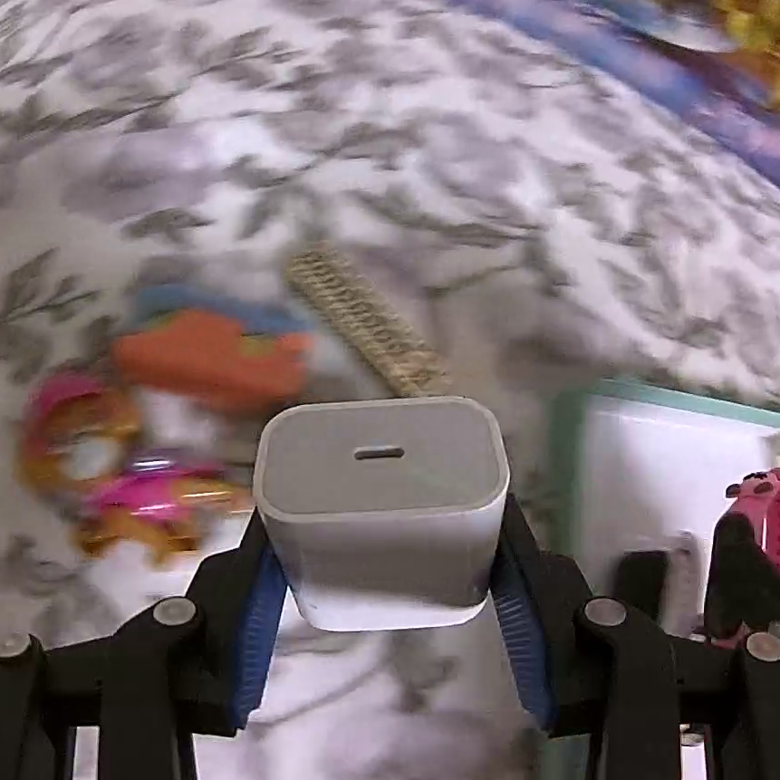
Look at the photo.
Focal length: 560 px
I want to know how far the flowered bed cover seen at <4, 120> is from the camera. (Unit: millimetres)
Roughly 220 millimeters.

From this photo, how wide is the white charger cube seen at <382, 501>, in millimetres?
Roughly 40 millimeters.

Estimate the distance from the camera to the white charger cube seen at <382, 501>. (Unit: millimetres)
Roughly 88 millimeters.

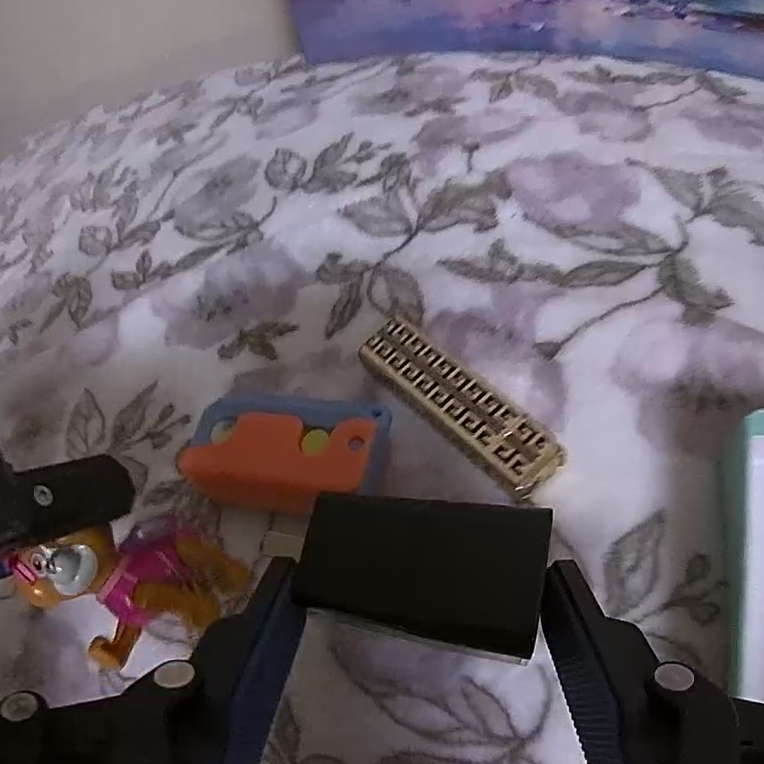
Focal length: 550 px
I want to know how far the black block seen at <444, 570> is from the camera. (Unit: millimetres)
Roughly 99 millimeters.

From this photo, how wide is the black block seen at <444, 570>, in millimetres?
Roughly 26 millimeters.

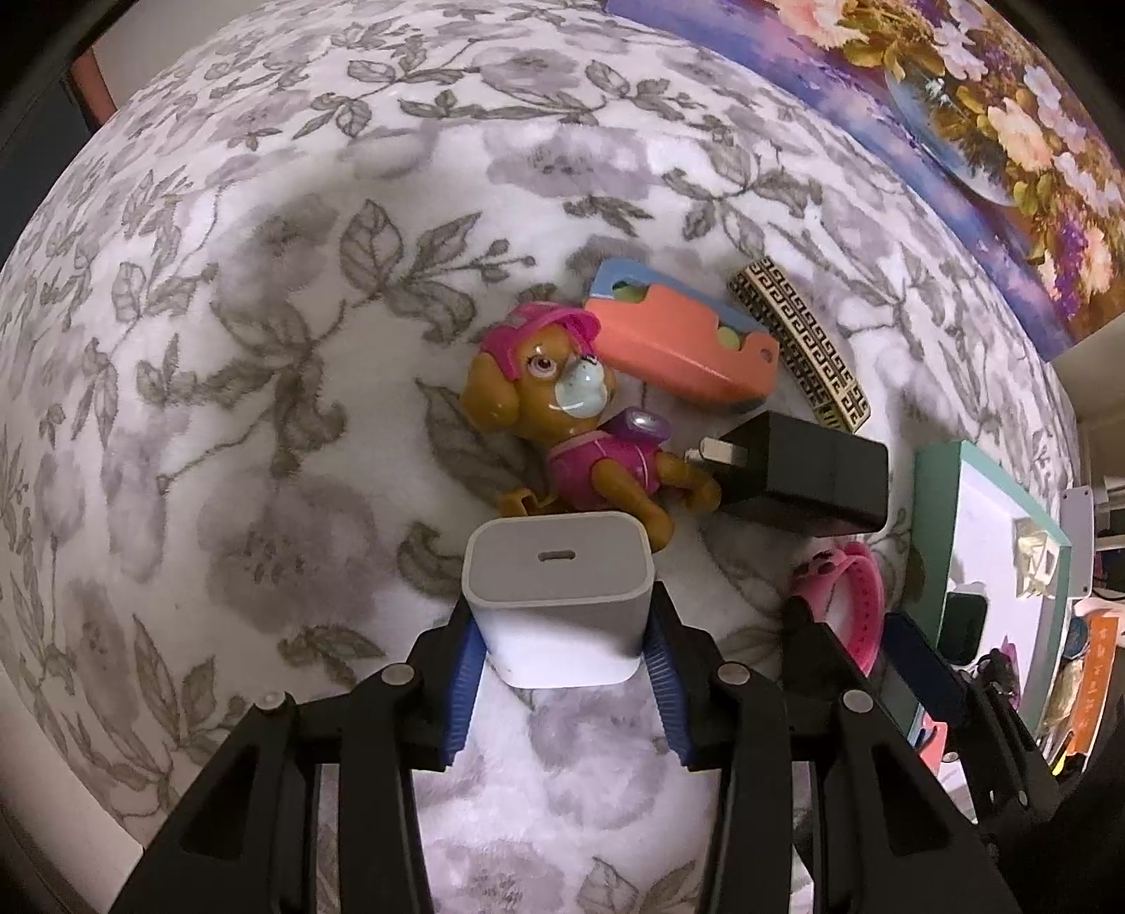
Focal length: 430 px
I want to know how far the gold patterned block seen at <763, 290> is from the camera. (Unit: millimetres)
Roughly 142 millimeters.

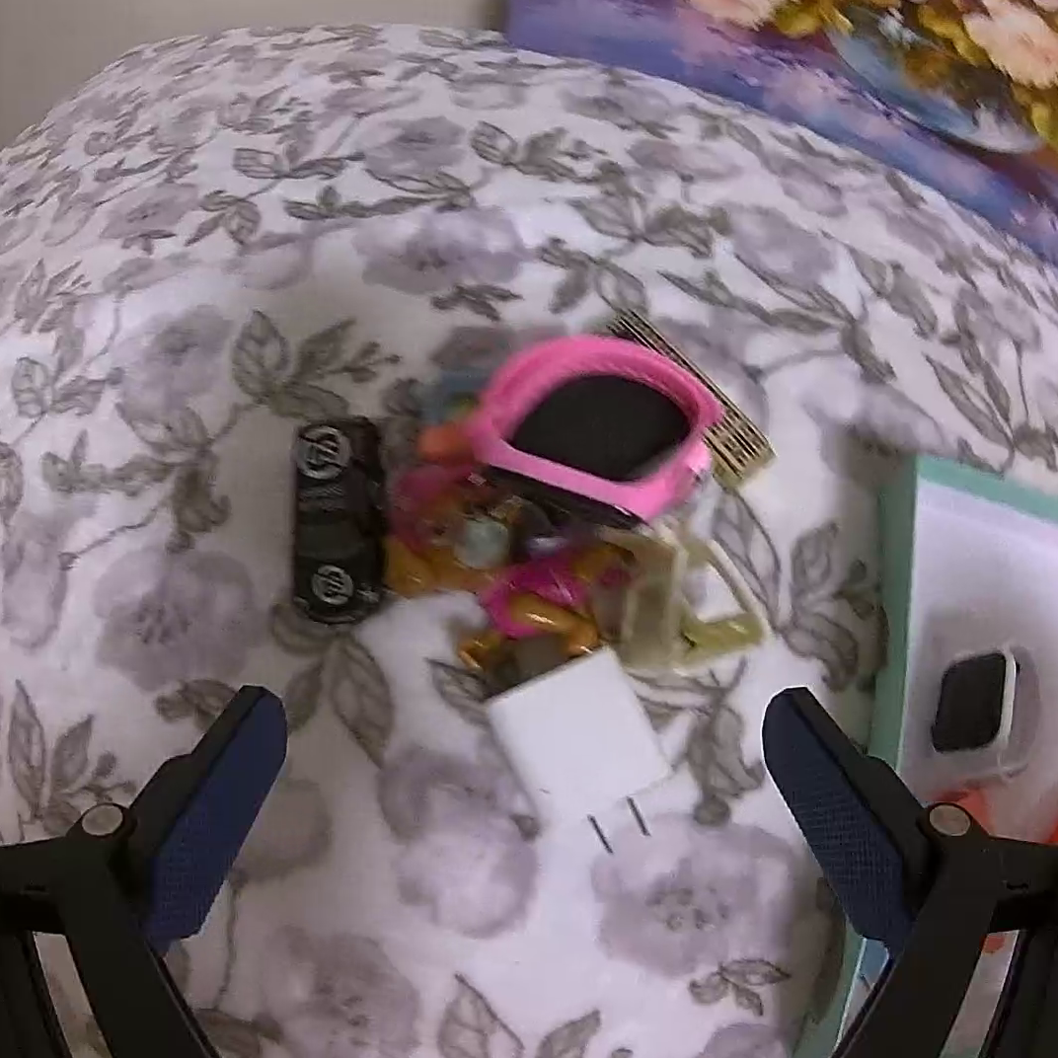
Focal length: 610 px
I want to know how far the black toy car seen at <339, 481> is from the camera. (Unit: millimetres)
Roughly 184 millimeters.

